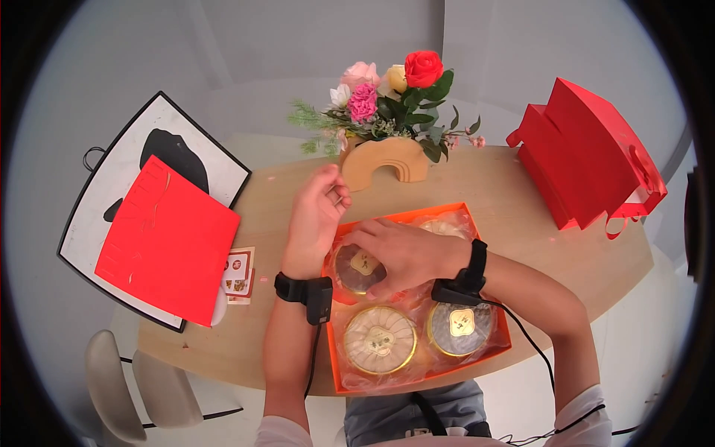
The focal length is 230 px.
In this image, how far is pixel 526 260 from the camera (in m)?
0.39

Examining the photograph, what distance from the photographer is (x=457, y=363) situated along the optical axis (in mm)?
287

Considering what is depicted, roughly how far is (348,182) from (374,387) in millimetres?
404

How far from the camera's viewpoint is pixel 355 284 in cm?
35.8

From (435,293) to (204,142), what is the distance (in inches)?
24.83

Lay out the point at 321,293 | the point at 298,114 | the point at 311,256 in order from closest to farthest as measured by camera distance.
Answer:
1. the point at 321,293
2. the point at 311,256
3. the point at 298,114

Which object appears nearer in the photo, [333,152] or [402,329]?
[402,329]

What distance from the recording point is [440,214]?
407 millimetres

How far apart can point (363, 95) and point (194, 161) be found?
1.487 feet

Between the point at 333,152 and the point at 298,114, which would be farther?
the point at 333,152

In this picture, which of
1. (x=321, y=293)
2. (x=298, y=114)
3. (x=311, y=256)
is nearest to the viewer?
(x=321, y=293)

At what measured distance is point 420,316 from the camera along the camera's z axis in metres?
0.34

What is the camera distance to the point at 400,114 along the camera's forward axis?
366mm

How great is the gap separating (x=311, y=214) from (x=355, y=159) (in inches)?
8.10

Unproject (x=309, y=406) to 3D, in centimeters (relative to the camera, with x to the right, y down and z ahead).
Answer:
(-39.3, 160.0, 151.3)

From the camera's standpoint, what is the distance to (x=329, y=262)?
1.285 ft

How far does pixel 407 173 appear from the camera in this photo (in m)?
0.53

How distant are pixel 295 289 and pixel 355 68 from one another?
41.4 centimetres

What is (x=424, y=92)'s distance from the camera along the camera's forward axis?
297mm

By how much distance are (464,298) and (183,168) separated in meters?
0.66

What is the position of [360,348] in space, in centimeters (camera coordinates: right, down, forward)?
(0.9, 18.5, 30.9)

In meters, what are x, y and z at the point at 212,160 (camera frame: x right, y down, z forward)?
(-0.381, -0.174, 0.509)

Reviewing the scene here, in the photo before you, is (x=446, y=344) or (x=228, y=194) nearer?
(x=446, y=344)
